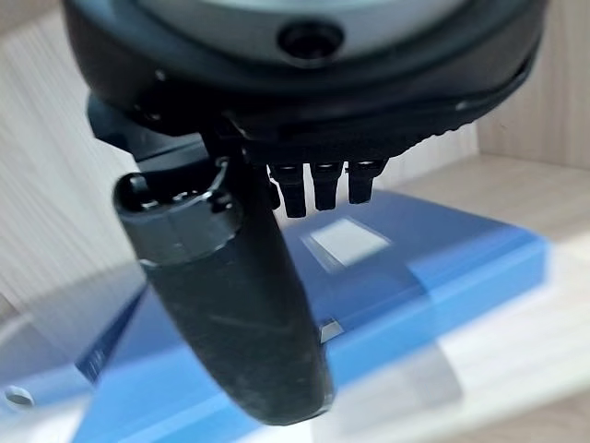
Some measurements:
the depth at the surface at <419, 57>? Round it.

0.04 m

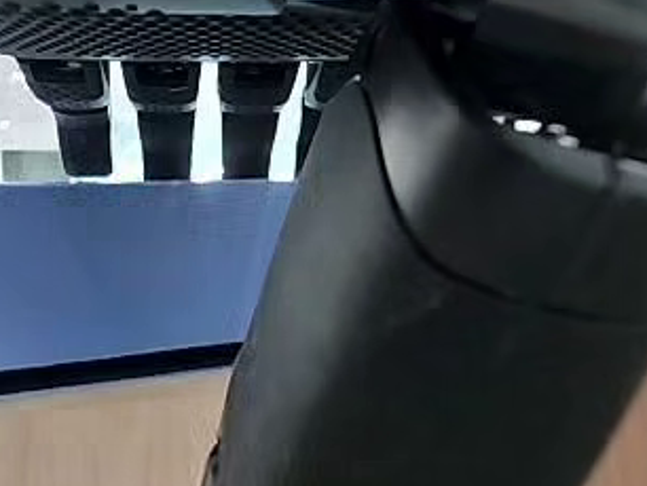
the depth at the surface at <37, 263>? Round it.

0.10 m

